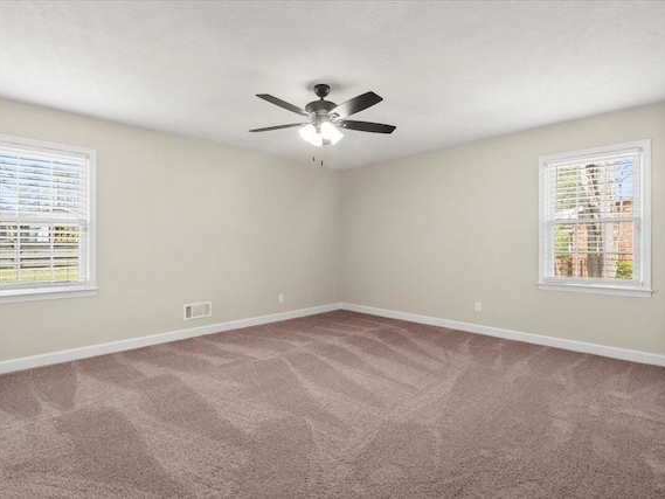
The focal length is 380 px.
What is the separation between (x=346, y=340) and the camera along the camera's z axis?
4765 millimetres

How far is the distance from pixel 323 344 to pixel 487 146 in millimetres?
3336

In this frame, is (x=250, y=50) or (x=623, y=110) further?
(x=623, y=110)

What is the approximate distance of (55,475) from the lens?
201 centimetres

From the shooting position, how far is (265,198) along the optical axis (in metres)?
5.77

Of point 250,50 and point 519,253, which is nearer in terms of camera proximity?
point 250,50

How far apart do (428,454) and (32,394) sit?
3141mm

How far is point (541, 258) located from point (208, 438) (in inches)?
161

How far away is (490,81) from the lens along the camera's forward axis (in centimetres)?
321

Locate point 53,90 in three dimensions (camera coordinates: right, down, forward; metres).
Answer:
(-2.52, -1.43, 3.39)

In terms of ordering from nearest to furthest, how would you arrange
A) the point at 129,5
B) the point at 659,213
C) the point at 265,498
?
the point at 265,498, the point at 129,5, the point at 659,213

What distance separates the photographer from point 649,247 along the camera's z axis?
3.79 metres

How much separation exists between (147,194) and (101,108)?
3.47 ft

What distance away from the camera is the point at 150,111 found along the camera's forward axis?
3.94m

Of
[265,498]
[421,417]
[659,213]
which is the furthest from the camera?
[659,213]

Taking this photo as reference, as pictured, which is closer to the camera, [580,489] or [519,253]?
[580,489]

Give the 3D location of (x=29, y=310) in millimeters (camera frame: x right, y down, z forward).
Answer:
(-3012, 605, 3741)

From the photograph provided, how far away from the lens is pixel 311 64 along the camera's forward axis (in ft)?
9.64

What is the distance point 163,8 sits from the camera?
2244 mm

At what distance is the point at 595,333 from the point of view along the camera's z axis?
4.13m

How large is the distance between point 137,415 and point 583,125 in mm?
5145

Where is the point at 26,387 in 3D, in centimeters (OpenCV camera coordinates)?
(-262, 118, 322)

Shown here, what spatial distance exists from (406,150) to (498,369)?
129 inches
